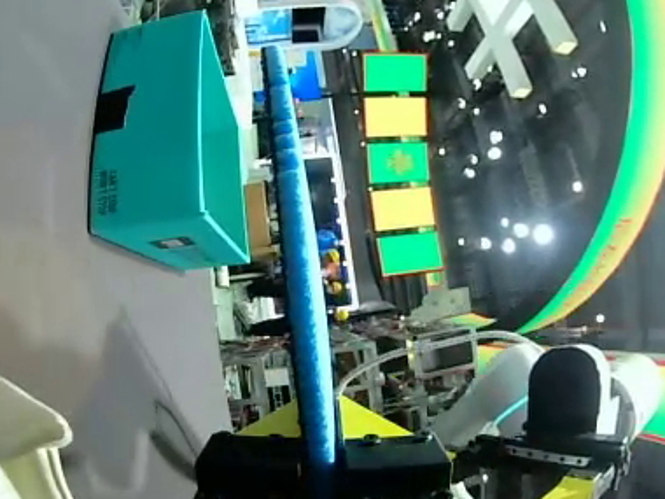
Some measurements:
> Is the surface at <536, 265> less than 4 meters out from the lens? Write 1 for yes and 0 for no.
0
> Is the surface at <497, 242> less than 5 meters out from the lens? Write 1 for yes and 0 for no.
0
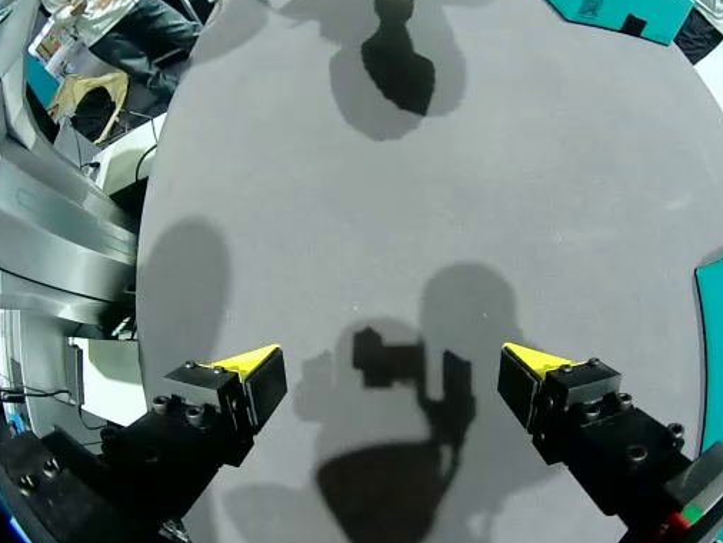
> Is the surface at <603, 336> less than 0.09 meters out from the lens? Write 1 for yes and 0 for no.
0
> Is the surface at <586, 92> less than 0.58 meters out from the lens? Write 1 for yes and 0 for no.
1
